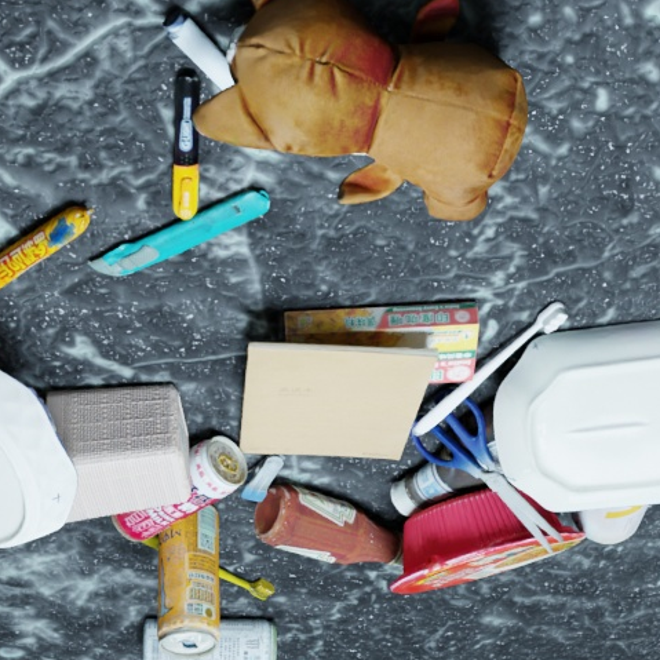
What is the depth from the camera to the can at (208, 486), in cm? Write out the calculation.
Edges: (132, 540), (238, 447)
True span across the view ≈ 13.0 cm
Apparent span = √((238 − 132)² + (540 − 447)²) = 141 px
Focal length ≈ 1260 px
Depth = focal length × true span / apparent span = 1260 × 13.0 / 141 = 116.2 cm
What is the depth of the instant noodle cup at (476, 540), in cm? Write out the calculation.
Edges: (393, 592), (577, 531)
True span across the view ≈ 18.5 cm
Apparent span = √((577 − 393)² + (592 − 531)²) = 194 px
Depth = focal length × true span / apparent span = 1260 × 18.5 / 194 = 120.2 cm
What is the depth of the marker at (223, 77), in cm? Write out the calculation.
Edges: (178, 6), (244, 147)
True span across the view ≈ 10.2 cm
Apparent span = √((244 − 178)² + (147 − 6)²) = 156 px
Depth = focal length × true span / apparent span = 1260 × 10.2 / 156 = 82.4 cm
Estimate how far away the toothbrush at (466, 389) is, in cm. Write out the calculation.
Edges: (410, 431), (565, 308)
True span across the view ≈ 16.7 cm
Apparent span = √((565 − 410)² + (431 − 308)²) = 198 px
Depth = focal length × true span / apparent span = 1260 × 16.7 / 198 = 106.3 cm
